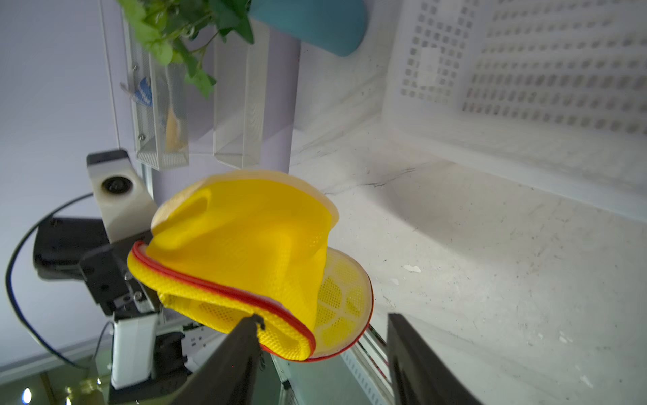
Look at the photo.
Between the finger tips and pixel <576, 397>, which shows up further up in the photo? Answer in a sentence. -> The finger tips are further up in the photo.
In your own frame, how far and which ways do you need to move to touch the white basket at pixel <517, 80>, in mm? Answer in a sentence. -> For the jaws to reach the white basket at pixel <517, 80>, they need to travel 221 millimetres right, 84 millimetres up and 222 millimetres forward.
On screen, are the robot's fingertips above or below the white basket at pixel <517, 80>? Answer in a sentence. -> In the image, the robot's fingertips are below the white basket at pixel <517, 80>.
